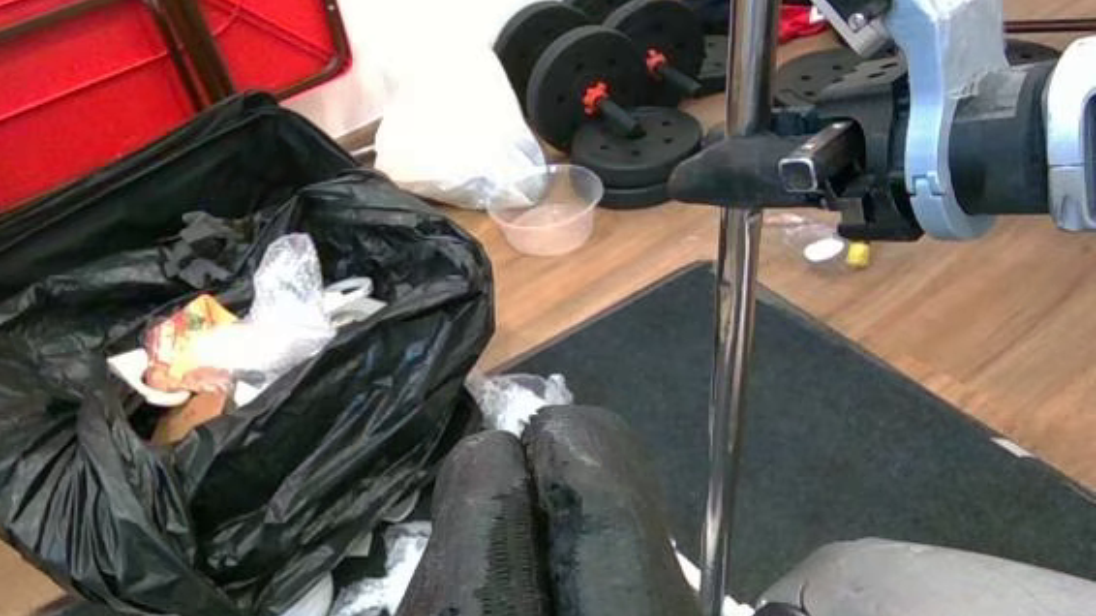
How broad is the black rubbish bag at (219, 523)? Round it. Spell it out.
Forty-nine centimetres
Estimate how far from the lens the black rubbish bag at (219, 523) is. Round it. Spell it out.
Seventy centimetres
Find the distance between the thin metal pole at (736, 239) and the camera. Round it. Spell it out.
Thirty-eight centimetres
